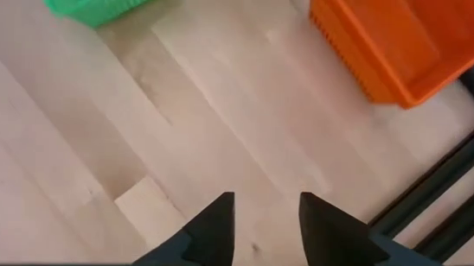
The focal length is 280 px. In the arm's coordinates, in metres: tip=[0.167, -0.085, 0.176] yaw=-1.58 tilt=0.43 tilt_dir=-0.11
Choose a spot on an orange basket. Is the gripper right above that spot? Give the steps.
Orange basket: at (407, 43)
Where the gripper would land: (244, 186)
Offset right in the picture ≈ 0.183 m
Offset up in the picture ≈ 0.160 m
Picture right, in the arm's axes = (cos(yaw), sin(yaw)) = (cos(-1.58), sin(-1.58)) = (-0.009, -1.000)
Picture up, in the arm's axes = (-sin(yaw), cos(yaw)) = (1.000, -0.009)
Move = offset right * picture right + offset up * picture up = 0.183 * (-0.009, -1.000) + 0.160 * (1.000, -0.009) = (0.158, -0.184) m
Target = tip + move = (0.167, -0.085) + (0.158, -0.184) = (0.325, -0.269) m
Distance to move = sqrt(0.158^2 + (-0.184)^2) = 0.243 m
Lined up (within 0.02 m)? 0.243 >= 0.02, so no
